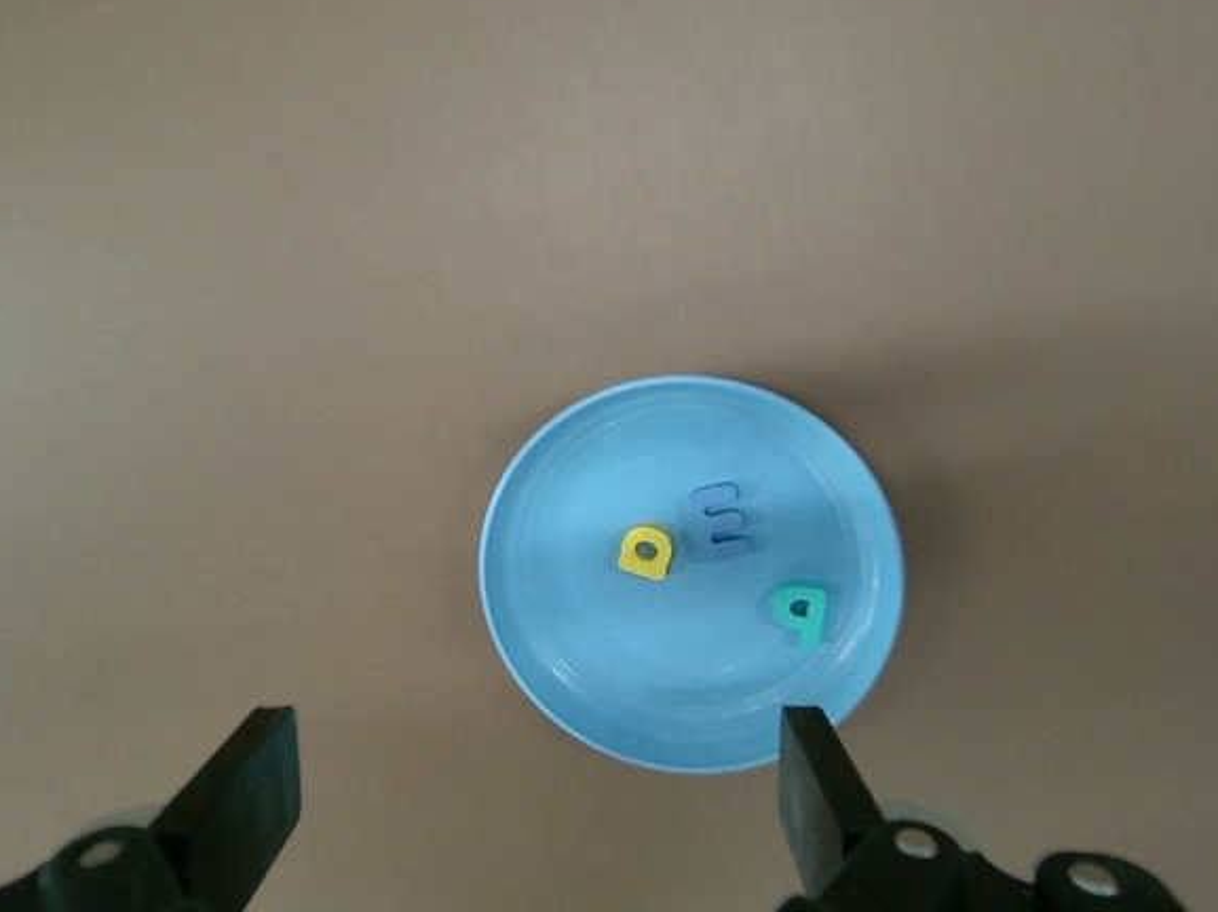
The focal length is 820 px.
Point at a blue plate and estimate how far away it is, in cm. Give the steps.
Position in the image: (674, 674)
Opposite edges: (482, 574), (902, 574)
Size in pixels = 902 - 482 = 420 px
Actual size ≈ 19.5 cm
Depth = focal length * actual size / size in pixels = 820 * 19.5 / 420 = 38.1 cm
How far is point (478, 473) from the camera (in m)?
0.41
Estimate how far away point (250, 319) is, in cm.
41.2
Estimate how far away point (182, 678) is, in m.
0.46
